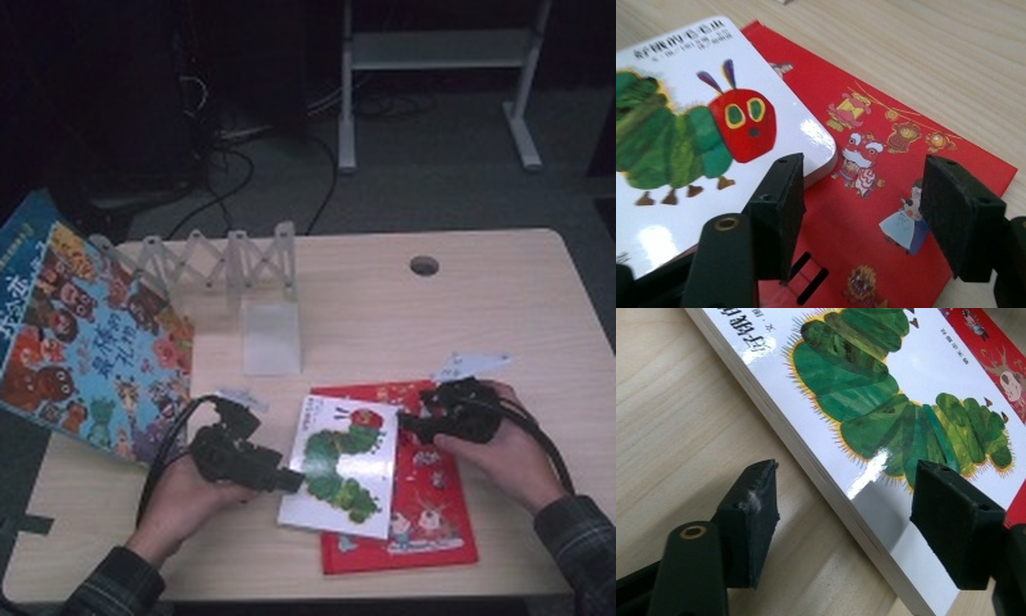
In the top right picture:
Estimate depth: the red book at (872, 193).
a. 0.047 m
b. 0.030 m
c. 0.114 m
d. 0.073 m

c

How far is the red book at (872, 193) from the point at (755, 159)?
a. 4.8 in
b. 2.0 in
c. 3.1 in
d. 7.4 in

b

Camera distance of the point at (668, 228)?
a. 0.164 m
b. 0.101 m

b

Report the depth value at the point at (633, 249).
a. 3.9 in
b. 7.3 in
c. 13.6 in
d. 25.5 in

a

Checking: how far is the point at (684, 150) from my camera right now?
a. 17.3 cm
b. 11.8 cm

b

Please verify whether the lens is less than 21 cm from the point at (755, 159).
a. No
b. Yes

b

